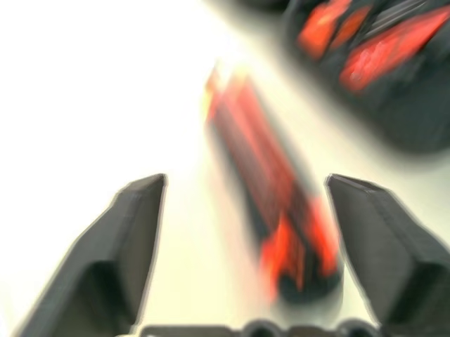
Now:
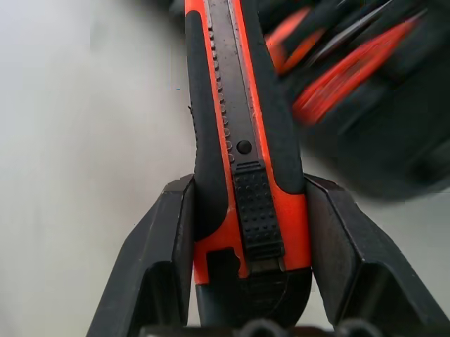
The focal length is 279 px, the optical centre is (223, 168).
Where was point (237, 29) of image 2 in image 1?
out of view
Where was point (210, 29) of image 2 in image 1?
out of view
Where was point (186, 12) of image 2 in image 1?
out of view
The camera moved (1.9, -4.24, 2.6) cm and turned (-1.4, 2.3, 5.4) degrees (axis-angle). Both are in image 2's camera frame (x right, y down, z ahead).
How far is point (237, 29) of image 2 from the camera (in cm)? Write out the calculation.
Same point in image 1: out of view, so can't triangulate
Estimated depth ≈ 10.6 cm
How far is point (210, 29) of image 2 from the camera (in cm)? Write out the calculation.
Same point in image 1: out of view, so can't triangulate
Estimated depth ≈ 10.7 cm
